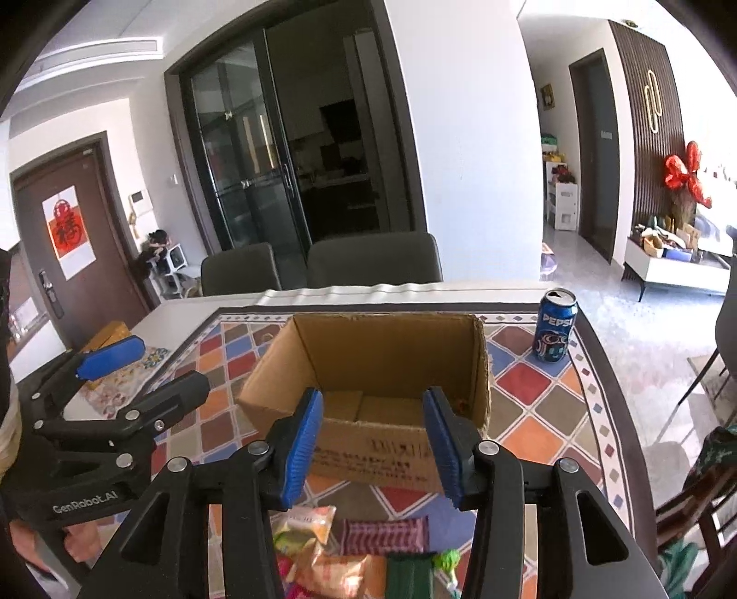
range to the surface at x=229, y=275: 94.3 cm
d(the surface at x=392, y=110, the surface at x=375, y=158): 35.1 cm
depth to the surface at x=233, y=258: 93.2 cm
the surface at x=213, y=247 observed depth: 178.9 cm
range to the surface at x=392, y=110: 109.2 cm
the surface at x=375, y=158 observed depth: 141.8 cm
